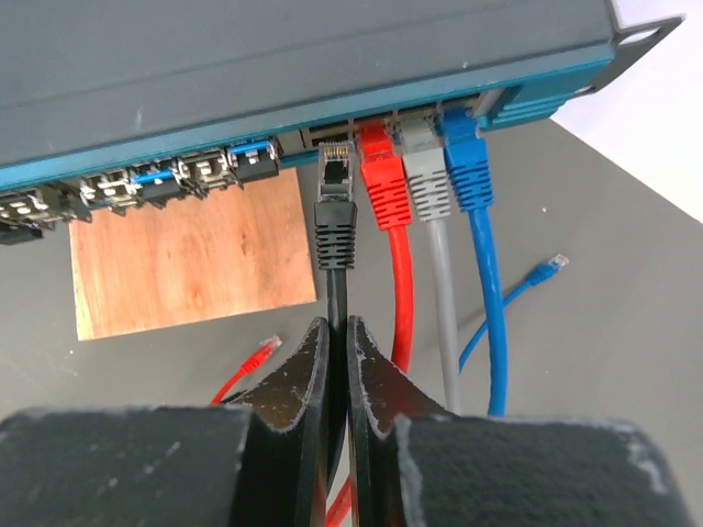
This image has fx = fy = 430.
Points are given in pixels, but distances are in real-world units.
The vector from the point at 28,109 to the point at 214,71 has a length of 2.0 inches.
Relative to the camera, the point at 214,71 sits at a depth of 4.6 inches.
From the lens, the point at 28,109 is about 4.5 inches away.
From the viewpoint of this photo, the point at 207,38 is 4.6 inches away.
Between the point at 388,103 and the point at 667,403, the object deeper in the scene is the point at 667,403.
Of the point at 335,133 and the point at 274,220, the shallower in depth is the point at 335,133.
